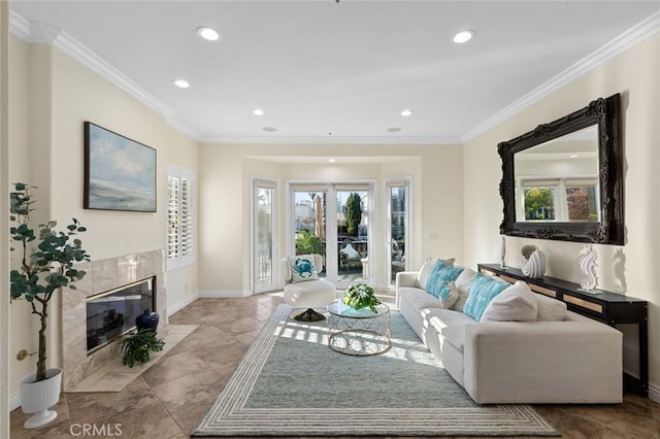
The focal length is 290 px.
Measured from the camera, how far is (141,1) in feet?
6.76

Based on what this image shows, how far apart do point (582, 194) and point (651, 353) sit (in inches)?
56.9

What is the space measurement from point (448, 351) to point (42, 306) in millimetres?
3413

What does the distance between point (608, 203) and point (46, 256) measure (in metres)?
4.57

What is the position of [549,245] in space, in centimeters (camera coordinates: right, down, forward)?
(253, 30, 338)

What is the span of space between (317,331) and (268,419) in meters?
1.72

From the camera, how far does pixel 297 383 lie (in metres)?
2.55

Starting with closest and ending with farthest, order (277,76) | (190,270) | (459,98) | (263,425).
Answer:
1. (263,425)
2. (277,76)
3. (459,98)
4. (190,270)

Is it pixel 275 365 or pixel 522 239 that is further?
pixel 522 239

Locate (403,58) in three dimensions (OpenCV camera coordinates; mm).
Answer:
(695, -1521, 2768)

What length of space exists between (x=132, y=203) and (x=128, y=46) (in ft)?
5.23

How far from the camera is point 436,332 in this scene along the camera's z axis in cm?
294

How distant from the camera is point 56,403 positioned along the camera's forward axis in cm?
230

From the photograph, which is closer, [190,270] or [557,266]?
[557,266]

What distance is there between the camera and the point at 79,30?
2.40 m

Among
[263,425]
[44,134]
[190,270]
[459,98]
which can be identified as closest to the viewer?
[263,425]

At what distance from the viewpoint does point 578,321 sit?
2342 millimetres

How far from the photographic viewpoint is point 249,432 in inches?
77.9

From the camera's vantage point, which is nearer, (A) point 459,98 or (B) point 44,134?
(B) point 44,134

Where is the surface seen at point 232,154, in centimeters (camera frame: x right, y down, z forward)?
(-179, -120, 540)

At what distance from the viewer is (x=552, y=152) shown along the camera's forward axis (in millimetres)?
3352

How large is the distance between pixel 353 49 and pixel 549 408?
10.8 ft

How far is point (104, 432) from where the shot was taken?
201cm
